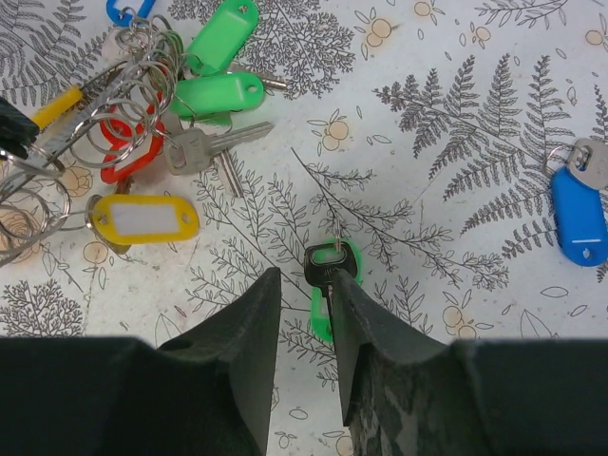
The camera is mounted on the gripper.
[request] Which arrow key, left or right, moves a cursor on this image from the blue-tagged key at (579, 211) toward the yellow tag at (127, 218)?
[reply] left
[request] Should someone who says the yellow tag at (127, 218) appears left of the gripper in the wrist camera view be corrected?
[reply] no
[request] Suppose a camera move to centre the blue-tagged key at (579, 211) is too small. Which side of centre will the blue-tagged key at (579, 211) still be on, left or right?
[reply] right
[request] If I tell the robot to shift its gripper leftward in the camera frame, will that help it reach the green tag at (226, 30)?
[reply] yes
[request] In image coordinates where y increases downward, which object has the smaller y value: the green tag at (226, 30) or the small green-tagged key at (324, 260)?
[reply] the green tag
